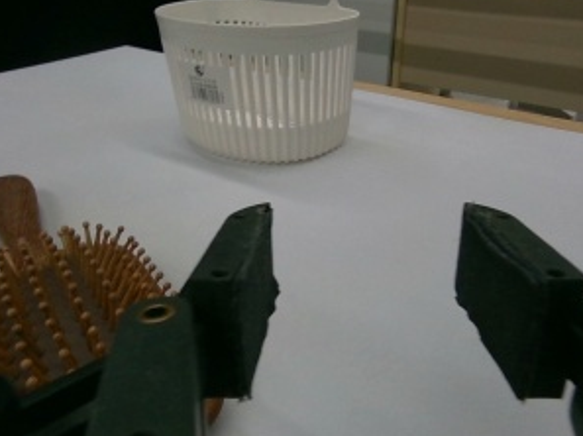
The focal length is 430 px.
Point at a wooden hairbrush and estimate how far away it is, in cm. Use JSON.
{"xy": [59, 303], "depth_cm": 15.2}
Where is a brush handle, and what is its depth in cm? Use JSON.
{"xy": [6, 197], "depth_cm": 25.2}
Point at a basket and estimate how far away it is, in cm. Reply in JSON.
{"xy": [258, 54], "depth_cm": 27.8}
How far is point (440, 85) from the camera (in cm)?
148.6
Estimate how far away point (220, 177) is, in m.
0.31
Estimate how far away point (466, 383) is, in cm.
16.9
